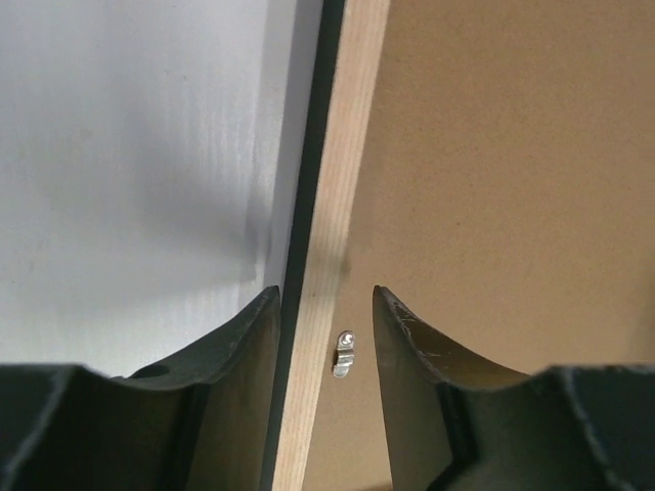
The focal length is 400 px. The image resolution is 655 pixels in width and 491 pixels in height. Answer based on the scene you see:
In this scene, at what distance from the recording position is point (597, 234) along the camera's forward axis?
0.221 m

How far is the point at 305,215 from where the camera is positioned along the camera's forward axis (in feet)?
0.492

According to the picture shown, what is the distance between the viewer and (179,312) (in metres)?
0.145

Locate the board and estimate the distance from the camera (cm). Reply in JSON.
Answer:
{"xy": [513, 153], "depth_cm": 17.9}

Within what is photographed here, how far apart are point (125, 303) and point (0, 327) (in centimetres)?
3.6

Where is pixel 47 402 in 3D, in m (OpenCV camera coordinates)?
(-0.023, 0.013, 0.032)

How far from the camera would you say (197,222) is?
0.136m

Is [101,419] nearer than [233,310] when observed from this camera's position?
Yes

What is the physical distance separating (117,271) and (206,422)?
0.093 meters

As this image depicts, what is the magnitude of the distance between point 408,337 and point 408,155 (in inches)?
3.41

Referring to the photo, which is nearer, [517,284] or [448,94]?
[448,94]

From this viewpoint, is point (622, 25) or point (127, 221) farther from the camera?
point (622, 25)

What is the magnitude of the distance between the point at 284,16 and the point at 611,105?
16.4 cm

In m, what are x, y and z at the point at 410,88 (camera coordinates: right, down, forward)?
(0.030, -0.060, 0.149)

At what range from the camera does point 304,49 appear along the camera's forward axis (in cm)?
13.2

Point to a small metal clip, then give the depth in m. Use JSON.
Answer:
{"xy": [346, 354], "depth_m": 0.183}

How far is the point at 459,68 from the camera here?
6.07 inches

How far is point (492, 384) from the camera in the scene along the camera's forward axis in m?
0.066

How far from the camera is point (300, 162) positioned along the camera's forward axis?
5.84 inches
